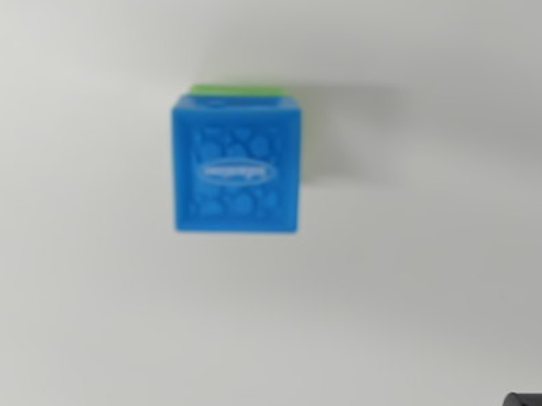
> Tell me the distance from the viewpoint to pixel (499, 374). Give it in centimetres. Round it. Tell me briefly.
Pixel (499, 374) appears at a camera distance of 43 centimetres.
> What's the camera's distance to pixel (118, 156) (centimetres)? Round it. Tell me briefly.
Looking through the camera, pixel (118, 156) is about 39 centimetres away.
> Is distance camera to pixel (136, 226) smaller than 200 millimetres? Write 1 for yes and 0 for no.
0
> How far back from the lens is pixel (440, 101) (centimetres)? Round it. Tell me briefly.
The depth of pixel (440, 101) is 39 centimetres.
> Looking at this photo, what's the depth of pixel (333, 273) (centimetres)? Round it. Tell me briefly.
Pixel (333, 273) has a depth from the camera of 41 centimetres.
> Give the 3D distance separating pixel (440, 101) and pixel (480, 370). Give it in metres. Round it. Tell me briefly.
Taking depth into account, pixel (440, 101) and pixel (480, 370) are 0.17 metres apart.
